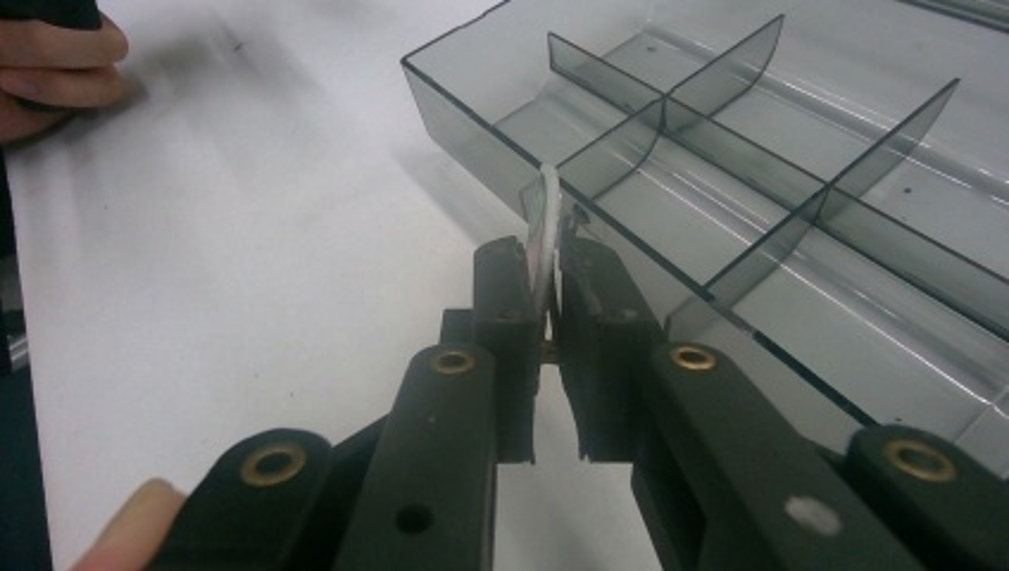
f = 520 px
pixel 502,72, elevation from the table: 2 centimetres
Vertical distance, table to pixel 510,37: 3 centimetres
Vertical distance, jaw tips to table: 4 centimetres
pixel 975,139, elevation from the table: 0 centimetres
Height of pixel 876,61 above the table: 2 centimetres
